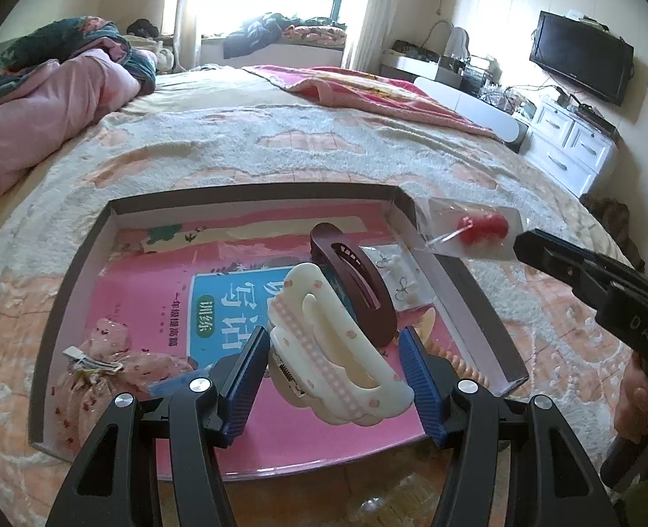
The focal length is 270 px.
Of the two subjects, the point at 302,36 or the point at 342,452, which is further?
the point at 302,36

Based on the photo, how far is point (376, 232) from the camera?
27.2 cm

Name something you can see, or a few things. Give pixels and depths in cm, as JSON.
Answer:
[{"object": "shallow grey-rimmed cardboard box", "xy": [480, 297], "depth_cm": 17.7}]

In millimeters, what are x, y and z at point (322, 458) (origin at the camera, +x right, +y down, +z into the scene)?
(-2, 105, 121)

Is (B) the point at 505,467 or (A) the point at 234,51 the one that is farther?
(A) the point at 234,51

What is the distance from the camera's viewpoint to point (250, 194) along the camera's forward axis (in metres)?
0.246

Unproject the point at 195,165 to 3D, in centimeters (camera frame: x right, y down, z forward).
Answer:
(-17.7, -13.4, 32.9)

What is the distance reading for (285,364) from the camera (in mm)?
99

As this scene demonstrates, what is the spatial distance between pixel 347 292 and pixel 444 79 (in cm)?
238.9

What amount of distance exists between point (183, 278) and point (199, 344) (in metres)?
0.062

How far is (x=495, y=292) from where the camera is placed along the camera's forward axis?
0.237 m

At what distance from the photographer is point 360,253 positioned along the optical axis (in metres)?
0.208

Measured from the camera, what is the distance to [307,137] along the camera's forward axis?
0.435m

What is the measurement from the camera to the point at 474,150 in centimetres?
59.3

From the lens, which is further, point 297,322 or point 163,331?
point 163,331

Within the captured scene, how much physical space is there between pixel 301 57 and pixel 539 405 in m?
2.873

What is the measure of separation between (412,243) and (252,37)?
2647 mm

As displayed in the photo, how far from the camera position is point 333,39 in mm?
2020
